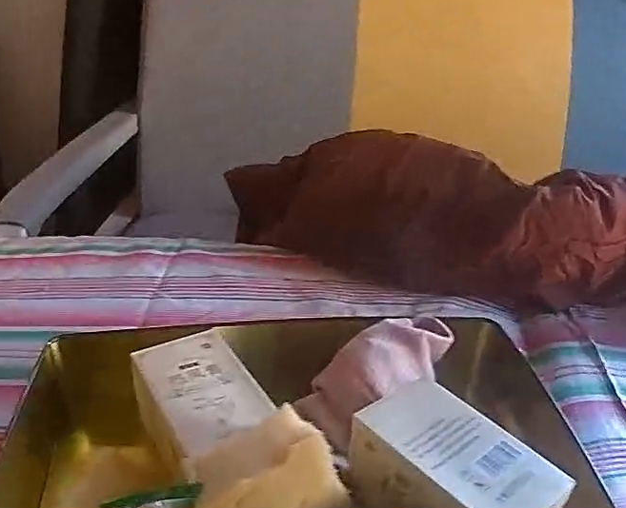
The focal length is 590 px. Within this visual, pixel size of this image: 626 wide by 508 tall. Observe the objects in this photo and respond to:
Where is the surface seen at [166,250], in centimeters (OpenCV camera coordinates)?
(-13.1, -0.5, 51.8)

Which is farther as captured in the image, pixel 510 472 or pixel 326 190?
pixel 326 190

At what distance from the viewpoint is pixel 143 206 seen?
41.82 inches

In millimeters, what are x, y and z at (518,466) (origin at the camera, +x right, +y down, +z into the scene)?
(91, 89, 232)

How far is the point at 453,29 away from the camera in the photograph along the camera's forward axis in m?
0.940

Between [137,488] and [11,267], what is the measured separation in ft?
1.104

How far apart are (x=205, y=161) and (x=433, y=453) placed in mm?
861

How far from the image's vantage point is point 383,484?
245 millimetres

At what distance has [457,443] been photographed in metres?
0.245

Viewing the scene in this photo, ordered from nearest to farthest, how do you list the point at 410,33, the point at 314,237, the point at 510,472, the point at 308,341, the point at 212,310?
the point at 510,472, the point at 308,341, the point at 212,310, the point at 314,237, the point at 410,33

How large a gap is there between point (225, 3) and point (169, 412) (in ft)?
2.871

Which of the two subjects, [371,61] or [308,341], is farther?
[371,61]

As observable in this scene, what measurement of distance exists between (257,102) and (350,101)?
157mm

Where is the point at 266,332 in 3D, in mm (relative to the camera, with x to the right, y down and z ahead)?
(-27, 46, 342)

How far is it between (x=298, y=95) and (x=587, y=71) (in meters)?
0.516

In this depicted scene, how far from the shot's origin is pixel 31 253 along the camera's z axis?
0.513m

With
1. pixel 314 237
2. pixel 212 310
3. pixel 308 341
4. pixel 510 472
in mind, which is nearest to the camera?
pixel 510 472

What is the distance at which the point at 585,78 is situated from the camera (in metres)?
0.940

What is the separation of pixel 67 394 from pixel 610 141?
987 millimetres

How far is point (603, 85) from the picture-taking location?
940 mm

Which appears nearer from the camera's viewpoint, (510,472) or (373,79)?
(510,472)

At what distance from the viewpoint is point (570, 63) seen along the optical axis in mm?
937

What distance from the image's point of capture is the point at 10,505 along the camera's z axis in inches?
8.99
